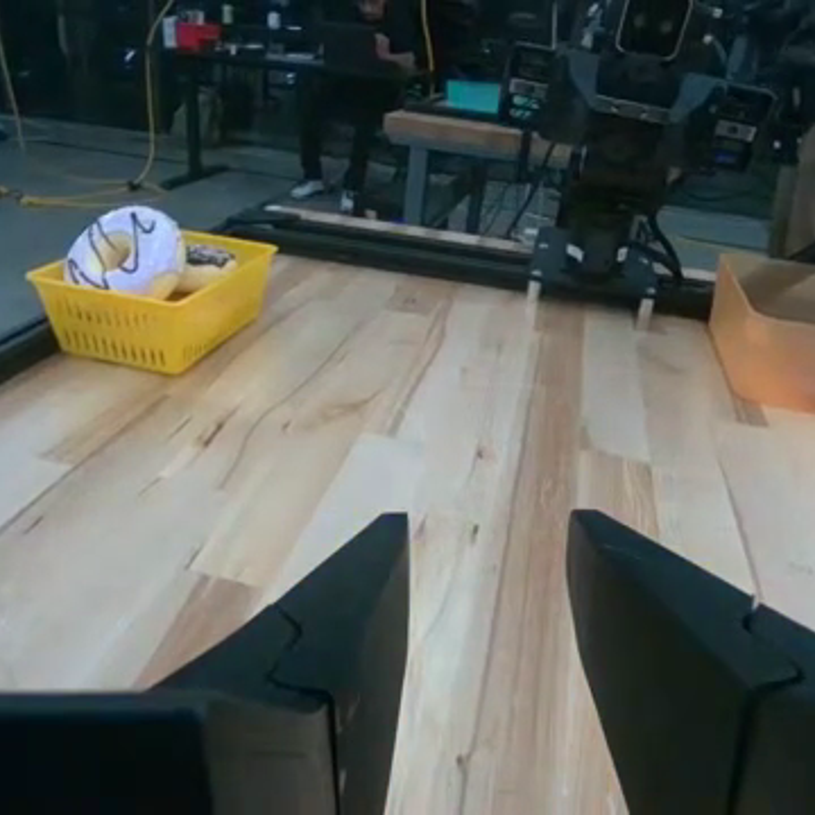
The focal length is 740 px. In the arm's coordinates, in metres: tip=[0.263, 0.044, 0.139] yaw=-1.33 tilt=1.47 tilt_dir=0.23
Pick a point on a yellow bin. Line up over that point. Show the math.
Yellow bin: at (132, 329)
Where the gripper would land: below the image
Offset right in the image ≈ -0.196 m
Offset up in the image ≈ 0.363 m
Image right, in the arm's axes = (cos(yaw), sin(yaw)) = (cos(-1.33), sin(-1.33)) = (0.238, -0.971)
Image up, in the arm's axes = (-sin(yaw), cos(yaw)) = (0.971, 0.238)
Move = offset right · image right + offset up · image up = -0.196 · (0.238, -0.971) + 0.363 · (0.971, 0.238) = (0.306, 0.277) m
Target = tip + move = (0.263, 0.044) + (0.306, 0.277) = (0.569, 0.321) m
Length of the move = √(0.306² + 0.277²) = 0.413 m
Already lined up (within 0.02 m)? 0.413 ≥ 0.02, so no
